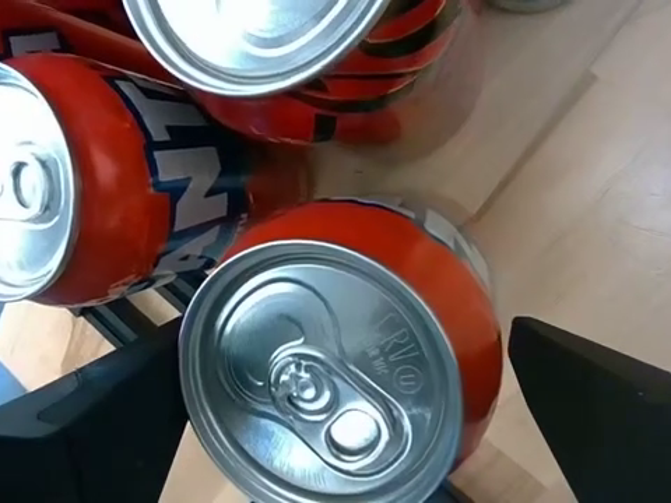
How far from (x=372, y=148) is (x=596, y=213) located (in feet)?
0.35

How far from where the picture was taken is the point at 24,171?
0.314ft

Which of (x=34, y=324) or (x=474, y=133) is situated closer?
(x=474, y=133)

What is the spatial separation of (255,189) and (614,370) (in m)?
0.11

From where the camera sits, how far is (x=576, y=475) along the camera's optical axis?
0.09 meters

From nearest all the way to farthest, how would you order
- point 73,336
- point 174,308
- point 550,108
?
point 550,108
point 174,308
point 73,336

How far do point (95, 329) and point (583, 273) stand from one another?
0.29 metres

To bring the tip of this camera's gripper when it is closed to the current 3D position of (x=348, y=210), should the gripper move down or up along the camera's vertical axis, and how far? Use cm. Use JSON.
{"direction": "up", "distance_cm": 2.8}

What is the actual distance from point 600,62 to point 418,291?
0.18 m

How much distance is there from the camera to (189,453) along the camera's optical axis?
1.008 ft

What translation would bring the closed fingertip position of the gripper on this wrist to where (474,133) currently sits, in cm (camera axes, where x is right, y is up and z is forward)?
(4.9, 6.6, 7.0)

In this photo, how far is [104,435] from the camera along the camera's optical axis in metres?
0.06

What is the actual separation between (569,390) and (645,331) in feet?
0.52

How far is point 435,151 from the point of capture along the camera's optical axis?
18.4 centimetres

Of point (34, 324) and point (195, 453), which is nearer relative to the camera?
point (195, 453)

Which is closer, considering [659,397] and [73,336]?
[659,397]

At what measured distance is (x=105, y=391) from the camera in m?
0.07

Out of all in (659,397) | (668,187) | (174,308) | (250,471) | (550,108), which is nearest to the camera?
(659,397)

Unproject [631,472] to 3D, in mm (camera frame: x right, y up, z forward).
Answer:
(47, -35, 72)

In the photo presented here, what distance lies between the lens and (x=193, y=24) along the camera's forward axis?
7.6cm

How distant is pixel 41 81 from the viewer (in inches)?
3.67

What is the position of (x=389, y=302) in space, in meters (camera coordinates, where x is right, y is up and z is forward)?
(0.009, -0.009, 0.080)

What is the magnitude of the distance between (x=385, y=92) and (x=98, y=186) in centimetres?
6.3

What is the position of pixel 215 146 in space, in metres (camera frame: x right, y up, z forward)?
(-0.034, 0.030, 0.129)

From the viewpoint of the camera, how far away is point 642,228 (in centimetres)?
20.5

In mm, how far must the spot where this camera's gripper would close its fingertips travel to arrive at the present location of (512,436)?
171

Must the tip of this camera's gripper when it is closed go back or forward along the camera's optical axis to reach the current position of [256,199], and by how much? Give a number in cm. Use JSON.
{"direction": "forward", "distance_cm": 4.2}
